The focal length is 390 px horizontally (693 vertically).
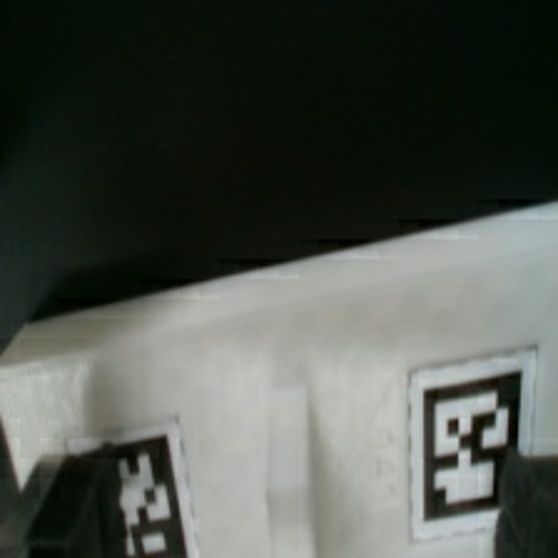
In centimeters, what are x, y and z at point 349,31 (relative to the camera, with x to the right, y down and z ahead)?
(1.4, -2.8, 8.0)

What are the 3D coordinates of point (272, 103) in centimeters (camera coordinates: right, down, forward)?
(-0.2, -2.0, 8.4)

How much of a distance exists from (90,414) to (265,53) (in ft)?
0.189

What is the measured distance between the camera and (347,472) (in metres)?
0.089

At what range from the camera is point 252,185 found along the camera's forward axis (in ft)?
0.287

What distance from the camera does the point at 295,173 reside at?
0.087m

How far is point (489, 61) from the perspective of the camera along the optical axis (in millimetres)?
81

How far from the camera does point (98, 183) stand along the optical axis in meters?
0.088

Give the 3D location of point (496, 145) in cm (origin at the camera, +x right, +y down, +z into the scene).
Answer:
(4.6, -1.6, 8.5)

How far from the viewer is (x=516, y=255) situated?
0.078 m

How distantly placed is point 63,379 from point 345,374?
60 millimetres

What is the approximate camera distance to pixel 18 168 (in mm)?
87

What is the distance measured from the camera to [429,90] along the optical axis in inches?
3.25

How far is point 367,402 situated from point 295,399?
16 mm

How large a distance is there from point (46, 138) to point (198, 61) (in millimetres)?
35

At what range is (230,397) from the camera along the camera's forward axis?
85 millimetres

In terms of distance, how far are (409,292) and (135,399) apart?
59 millimetres
